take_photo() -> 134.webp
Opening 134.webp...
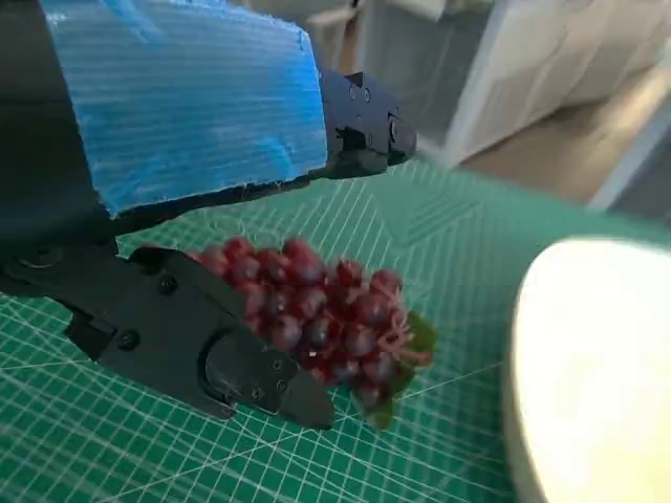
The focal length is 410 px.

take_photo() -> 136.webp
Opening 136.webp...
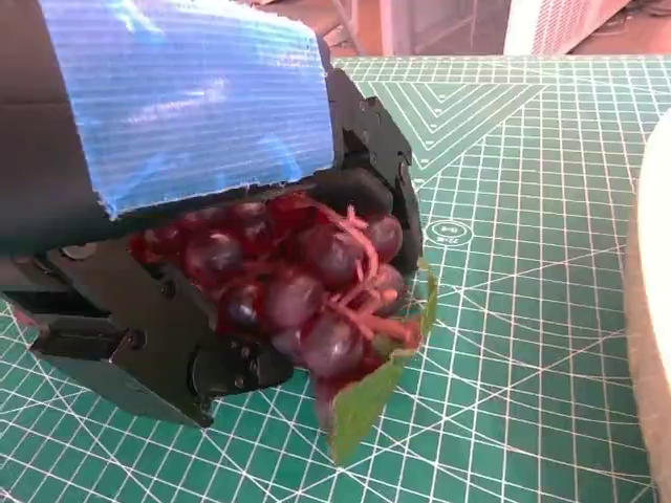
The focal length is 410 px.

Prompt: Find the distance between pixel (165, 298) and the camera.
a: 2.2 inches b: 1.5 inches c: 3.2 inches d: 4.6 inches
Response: c

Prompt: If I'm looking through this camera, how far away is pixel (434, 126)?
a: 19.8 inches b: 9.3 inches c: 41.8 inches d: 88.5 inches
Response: b

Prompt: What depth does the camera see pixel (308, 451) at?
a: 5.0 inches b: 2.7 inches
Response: a

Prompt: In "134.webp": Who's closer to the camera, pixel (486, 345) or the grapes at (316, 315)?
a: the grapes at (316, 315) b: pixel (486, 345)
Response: a

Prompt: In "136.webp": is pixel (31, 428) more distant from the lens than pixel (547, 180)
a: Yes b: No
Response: b

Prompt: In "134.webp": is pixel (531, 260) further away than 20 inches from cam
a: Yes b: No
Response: b

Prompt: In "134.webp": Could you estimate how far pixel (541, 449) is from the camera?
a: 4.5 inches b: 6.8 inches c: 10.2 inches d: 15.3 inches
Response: b

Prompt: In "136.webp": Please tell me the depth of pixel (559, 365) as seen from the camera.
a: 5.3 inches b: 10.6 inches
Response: a

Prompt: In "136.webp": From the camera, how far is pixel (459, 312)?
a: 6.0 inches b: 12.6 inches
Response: a

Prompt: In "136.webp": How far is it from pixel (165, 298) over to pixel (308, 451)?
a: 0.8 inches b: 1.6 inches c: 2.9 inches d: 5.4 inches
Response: c

